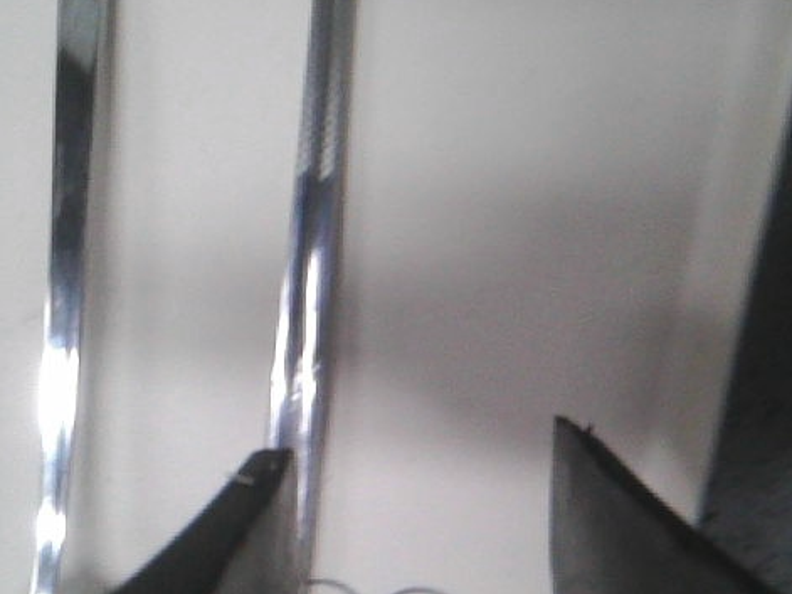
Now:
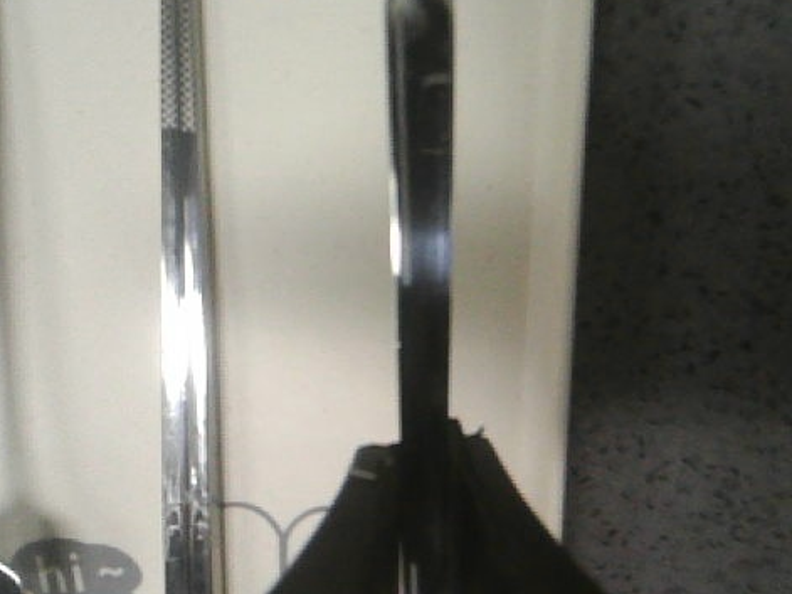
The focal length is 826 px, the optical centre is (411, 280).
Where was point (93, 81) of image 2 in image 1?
[222, 117]
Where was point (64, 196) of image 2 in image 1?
[177, 238]
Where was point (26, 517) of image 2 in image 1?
[98, 584]
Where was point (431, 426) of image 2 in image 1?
moved
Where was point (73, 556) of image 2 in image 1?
out of view
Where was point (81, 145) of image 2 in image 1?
[202, 185]
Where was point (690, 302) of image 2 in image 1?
out of view
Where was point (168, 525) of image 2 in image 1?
out of view
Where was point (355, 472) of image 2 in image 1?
on the gripper
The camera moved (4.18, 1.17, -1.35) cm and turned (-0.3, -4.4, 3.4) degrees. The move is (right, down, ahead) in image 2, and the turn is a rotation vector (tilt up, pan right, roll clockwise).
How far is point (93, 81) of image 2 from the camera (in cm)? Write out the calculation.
In image 1: (222, 117)
Lens distortion: small
With the camera's turn undone = (222, 117) rotated by (0.3, 4.4, -3.4) degrees = (278, 124)
Parallax in x = 278 - 93 = 185 px
Pixels from centre = 278 - 411 = -133 px
Depth = (focal length * move right - pixels from centre * move ahead) / parallax = (826 * 4.18 - (-133) * (-1.35)) / 185 = (3452.68 - 179.55) / 185 = 3273.13 / 185 = 17.7 cm
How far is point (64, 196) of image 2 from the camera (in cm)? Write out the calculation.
In image 1: (177, 238)
Lens distortion: small
With the camera's turn undone = (177, 238) rotated by (0.3, 4.4, -3.4) degrees = (242, 246)
Parallax in x = 242 - 64 = 178 px
Pixels from centre = 242 - 411 = -169 px
Depth = (focal length * move right - pixels from centre * move ahead) / parallax = (826 * 4.18 - (-169) * (-1.35)) / 178 = (3452.68 - 228.15) / 178 = 3224.53 / 178 = 18.1 cm
